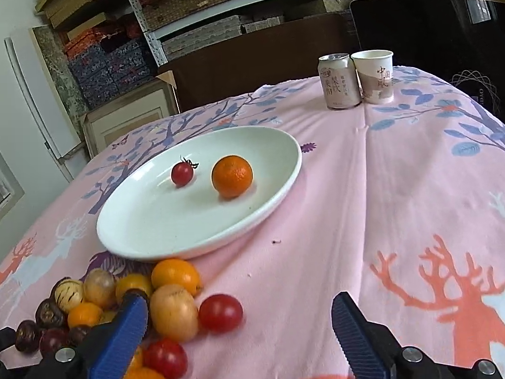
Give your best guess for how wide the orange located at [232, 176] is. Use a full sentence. The physical width of the orange located at [232, 176] comes out to 4.4 centimetres.
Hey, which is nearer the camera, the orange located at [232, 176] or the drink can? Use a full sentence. Weighing the orange located at [232, 176] against the drink can for camera distance, the nearer is the orange.
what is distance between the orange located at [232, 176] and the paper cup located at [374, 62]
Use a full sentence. Taking depth into account, the orange located at [232, 176] and the paper cup located at [374, 62] are 30.0 centimetres apart.
